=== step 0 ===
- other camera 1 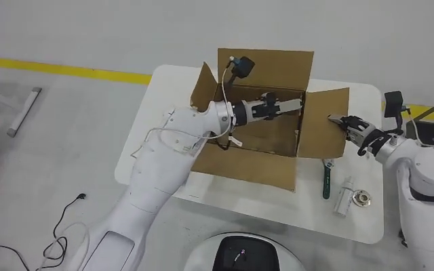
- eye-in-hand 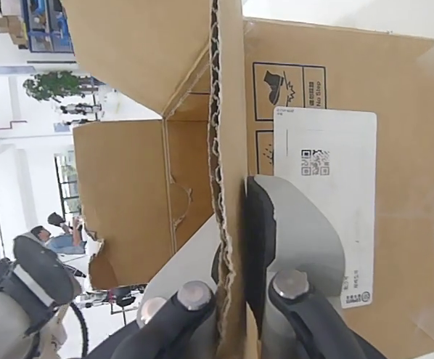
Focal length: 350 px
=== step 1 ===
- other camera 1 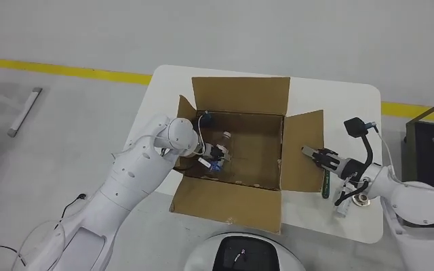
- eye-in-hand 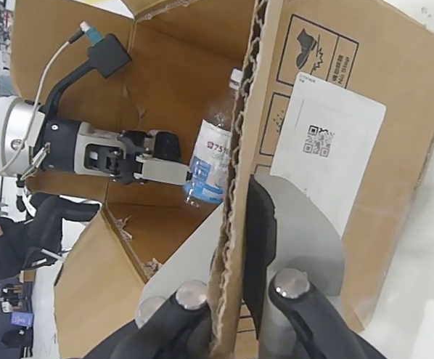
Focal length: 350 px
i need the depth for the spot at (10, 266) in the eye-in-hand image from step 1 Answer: 2445 mm
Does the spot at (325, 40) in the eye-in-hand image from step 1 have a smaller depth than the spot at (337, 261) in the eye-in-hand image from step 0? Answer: No
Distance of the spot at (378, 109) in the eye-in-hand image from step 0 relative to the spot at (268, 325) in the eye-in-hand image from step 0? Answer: 166 mm
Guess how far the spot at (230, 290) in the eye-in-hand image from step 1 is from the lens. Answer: 96 mm
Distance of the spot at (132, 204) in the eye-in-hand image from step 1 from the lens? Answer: 463 mm
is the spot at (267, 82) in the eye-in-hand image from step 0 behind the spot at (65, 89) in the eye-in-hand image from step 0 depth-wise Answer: No
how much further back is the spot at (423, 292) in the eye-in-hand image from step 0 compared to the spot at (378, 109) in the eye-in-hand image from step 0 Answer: 31 mm
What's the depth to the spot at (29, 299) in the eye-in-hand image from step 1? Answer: 5090 mm
